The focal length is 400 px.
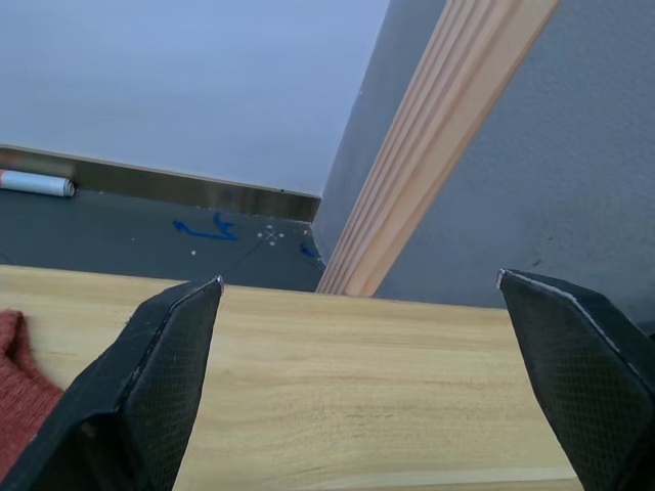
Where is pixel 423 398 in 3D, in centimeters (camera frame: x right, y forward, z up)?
(4.9, 20.9, -8.1)

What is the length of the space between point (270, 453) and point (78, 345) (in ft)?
0.330

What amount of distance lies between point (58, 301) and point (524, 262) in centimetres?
72.9

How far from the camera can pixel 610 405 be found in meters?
0.065

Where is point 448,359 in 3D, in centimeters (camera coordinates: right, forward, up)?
(6.9, 23.0, -6.7)

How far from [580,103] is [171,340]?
0.616m

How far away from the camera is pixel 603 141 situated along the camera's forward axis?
0.544 metres

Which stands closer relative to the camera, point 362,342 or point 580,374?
point 580,374

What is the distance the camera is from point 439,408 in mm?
207

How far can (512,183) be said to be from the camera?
638mm

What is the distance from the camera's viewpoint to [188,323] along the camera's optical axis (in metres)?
0.081

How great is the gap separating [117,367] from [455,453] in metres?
0.182

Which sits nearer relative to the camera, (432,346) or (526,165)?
(432,346)

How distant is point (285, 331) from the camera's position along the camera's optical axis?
0.695 ft

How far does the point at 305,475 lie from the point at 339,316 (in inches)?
3.30

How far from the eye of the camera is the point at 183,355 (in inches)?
3.03

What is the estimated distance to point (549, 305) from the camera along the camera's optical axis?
0.083 meters

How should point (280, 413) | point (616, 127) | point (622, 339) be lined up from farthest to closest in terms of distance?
point (616, 127), point (280, 413), point (622, 339)

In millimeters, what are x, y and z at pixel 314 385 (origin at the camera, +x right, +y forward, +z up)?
(-7, 197, -70)

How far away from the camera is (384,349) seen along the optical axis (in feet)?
0.730

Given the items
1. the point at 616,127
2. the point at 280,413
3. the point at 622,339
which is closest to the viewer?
the point at 622,339

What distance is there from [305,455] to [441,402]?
0.079m
